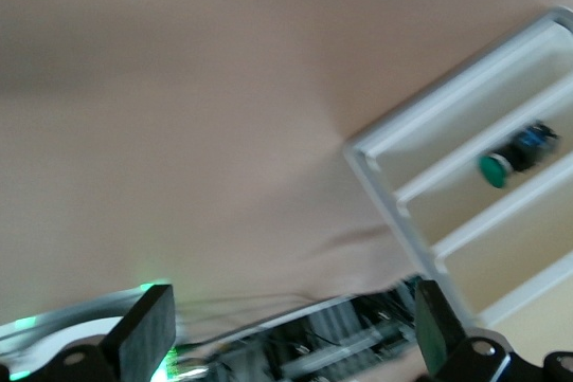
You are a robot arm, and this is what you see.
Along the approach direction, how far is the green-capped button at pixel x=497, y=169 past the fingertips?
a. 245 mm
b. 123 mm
a
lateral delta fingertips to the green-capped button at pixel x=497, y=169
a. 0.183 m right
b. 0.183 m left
a
